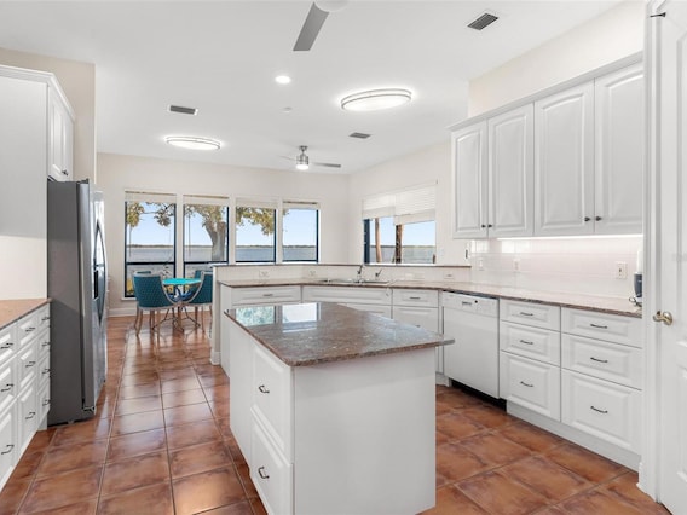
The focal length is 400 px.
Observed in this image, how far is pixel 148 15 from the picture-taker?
2763 millimetres

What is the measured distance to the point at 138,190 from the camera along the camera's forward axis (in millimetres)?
6935

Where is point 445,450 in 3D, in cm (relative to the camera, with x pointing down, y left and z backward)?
(117, -62, -245)

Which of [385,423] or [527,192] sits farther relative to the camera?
[527,192]

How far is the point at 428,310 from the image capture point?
11.9ft

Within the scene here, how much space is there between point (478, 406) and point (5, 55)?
472cm

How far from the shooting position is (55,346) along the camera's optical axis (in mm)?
2642

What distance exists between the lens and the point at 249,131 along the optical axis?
18.1 ft

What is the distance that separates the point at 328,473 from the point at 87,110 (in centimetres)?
360

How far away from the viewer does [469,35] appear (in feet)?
10.2

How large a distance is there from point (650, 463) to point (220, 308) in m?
3.51

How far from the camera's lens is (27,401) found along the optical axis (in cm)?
220

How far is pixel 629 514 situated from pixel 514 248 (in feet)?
7.01

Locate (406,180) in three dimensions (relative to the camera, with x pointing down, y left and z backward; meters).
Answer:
(-1.35, -1.11, -7.06)

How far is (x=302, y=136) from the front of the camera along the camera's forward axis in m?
5.79

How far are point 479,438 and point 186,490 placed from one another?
179 centimetres

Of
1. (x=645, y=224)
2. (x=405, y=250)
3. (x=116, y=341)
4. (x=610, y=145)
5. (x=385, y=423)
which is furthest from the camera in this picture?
(x=405, y=250)

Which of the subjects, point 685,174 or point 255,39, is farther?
point 255,39

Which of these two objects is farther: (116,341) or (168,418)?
(116,341)

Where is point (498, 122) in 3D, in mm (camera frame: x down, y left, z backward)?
(-1110, -1275, -3332)

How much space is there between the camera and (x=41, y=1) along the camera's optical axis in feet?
8.44

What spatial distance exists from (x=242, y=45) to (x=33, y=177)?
1841mm

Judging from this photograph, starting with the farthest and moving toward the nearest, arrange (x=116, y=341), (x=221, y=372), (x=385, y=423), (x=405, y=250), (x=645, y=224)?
(x=405, y=250)
(x=116, y=341)
(x=221, y=372)
(x=645, y=224)
(x=385, y=423)
